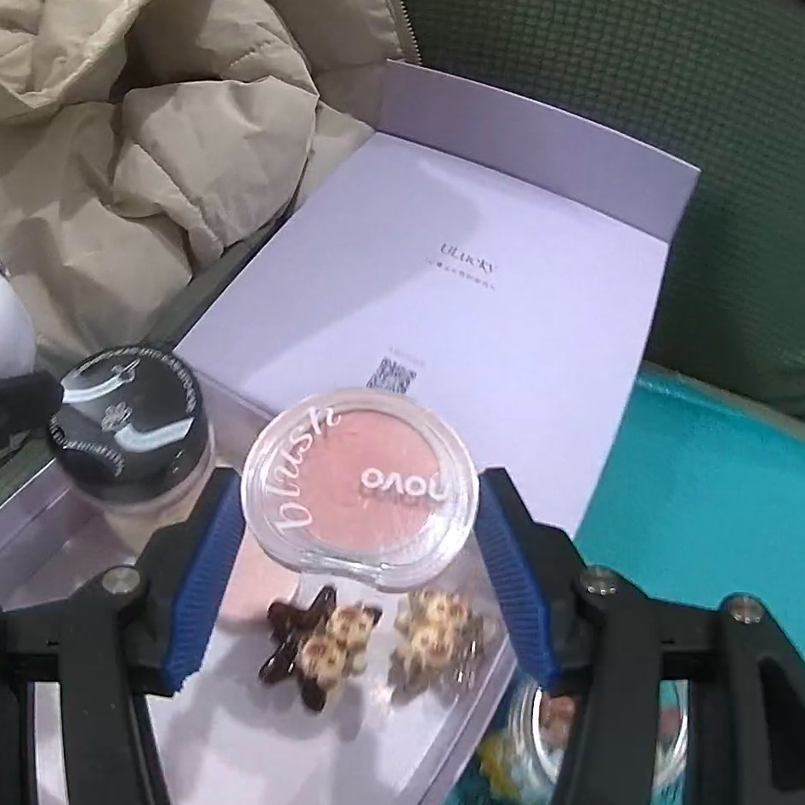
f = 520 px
Starting at the camera, which would the arm touch after the shorter straight move, the black-lidded jar or the blush compact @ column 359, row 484?
the blush compact
Should the photographer's focus distance for the black-lidded jar be set farther or nearer compared with that for the blush compact?
farther
In the camera's view, which way would the black-lidded jar need to slide to line up with the blush compact: right or left?
right
If the black-lidded jar were pushed a little toward the left edge of the frame, would it get farther from the centre?
yes
